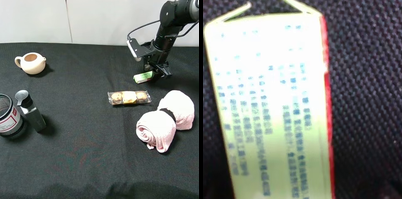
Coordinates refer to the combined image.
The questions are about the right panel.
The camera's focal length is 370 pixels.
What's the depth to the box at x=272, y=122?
The depth is 3.8 inches.

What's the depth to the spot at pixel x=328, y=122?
The depth is 3.9 inches.

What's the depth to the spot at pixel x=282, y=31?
The depth is 3.5 inches.

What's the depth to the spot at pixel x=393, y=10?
The depth is 4.2 inches.

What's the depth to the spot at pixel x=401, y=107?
The depth is 4.6 inches.

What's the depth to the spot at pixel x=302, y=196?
The depth is 4.0 inches.

